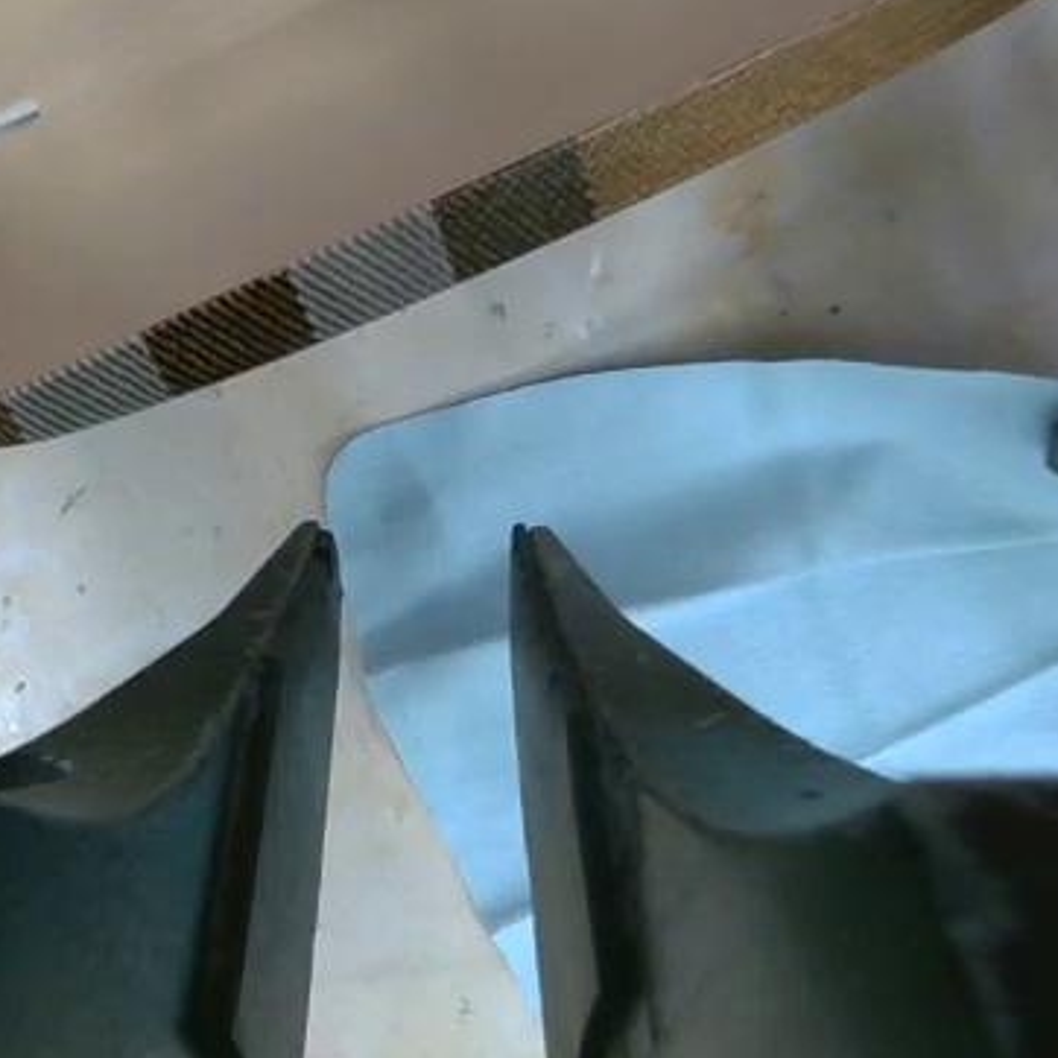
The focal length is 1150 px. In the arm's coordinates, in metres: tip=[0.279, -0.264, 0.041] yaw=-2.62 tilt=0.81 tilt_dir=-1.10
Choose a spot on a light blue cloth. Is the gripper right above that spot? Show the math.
Light blue cloth: pixel (854, 539)
Going straight down, the gripper lands at: (419, 524)
Gap right in the picture ≈ 0.069 m
Gap up in the picture ≈ -0.004 m
Picture right, in the arm's axes = (cos(yaw), sin(yaw)) = (cos(-2.62), sin(-2.62)) = (-0.867, -0.498)
Picture up, in the arm's axes = (-sin(yaw), cos(yaw)) = (0.498, -0.867)
Move = gap right × picture right + gap up × picture up = 0.069 × (-0.867, -0.498) + (-0.004) × (0.498, -0.867) = (-0.062, -0.031) m
Goal = tip + move = (0.279, -0.264) + (-0.062, -0.031) = (0.217, -0.295) m
Length of the move = √((-0.062)² + (-0.031)²) = 0.069 m
Lined up (within 0.02 m)? 0.069 ≥ 0.02, so no
